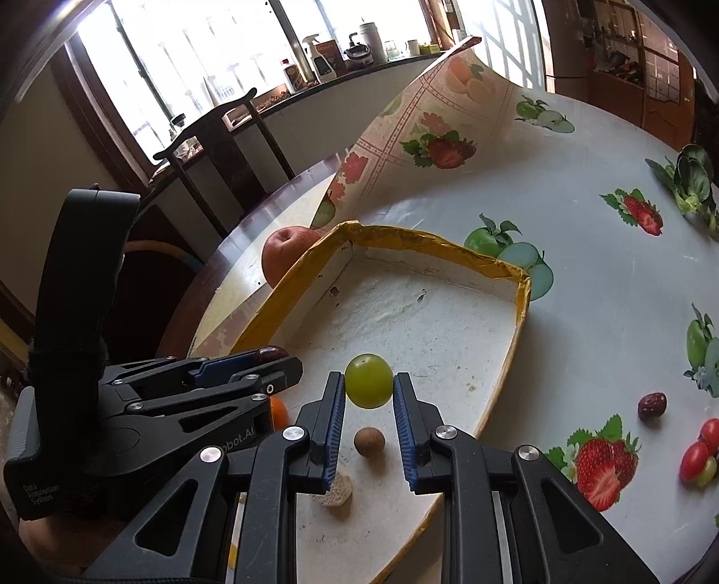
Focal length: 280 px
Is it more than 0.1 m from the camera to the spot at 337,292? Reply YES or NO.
YES.
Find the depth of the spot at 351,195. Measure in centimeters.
About 32.1 cm.
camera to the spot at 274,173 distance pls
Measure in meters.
The camera is 1.008 m from the spot at 274,173.
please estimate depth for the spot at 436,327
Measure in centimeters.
It's roughly 22.2 cm from the lens.
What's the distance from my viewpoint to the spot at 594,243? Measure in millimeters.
Roughly 191 mm from the viewpoint.
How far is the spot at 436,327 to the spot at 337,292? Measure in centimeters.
~10.3 cm
